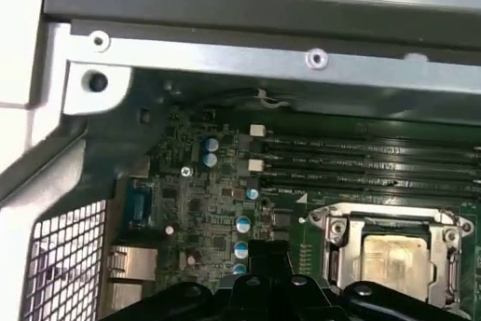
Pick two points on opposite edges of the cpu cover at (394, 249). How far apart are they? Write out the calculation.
Physical size ≈ 8.4 cm
Opposite edges: (322, 236), (459, 261)
Apparent size = √((459 - 322)² + (261 - 236)²) = 139 px
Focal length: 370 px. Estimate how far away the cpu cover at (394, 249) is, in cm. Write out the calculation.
Depth = focal length · physical size / apparent size = 370 · 8.4 / 139 = 22.4 cm
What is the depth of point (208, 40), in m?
0.084
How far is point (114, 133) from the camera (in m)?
0.126
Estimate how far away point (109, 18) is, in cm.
8.4
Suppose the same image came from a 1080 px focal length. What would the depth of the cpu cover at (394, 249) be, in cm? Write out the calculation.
Depth = focal length · physical size / apparent size = 1080 · 8.4 / 139 = 65.3 cm
